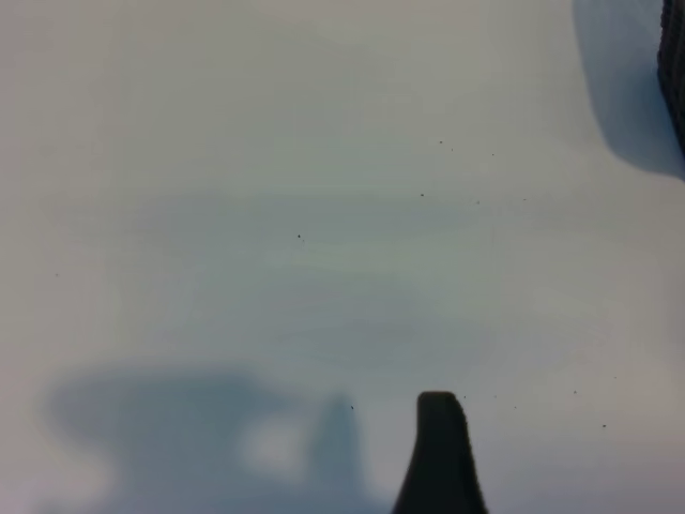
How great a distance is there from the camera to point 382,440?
0.879ft

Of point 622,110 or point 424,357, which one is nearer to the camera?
point 424,357

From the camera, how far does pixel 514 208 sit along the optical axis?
33.7cm

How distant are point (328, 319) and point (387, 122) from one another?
0.477 ft

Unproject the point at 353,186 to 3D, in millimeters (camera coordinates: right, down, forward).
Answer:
(3, -35, 342)

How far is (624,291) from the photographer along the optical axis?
311 millimetres

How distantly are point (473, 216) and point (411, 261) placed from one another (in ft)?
0.165

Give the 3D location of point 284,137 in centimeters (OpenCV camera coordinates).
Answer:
(-4.2, -6.8, 35.9)

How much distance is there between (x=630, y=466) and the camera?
0.872 feet

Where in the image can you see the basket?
(674, 65)

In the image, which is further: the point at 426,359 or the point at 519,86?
the point at 519,86

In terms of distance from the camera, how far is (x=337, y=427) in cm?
27.0

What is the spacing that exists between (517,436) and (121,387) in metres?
0.197

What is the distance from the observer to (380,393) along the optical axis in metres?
0.279

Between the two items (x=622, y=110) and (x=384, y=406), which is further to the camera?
(x=622, y=110)

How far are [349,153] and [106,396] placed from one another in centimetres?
19.6

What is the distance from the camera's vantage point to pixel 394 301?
0.304 meters

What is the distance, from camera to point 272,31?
0.408 meters
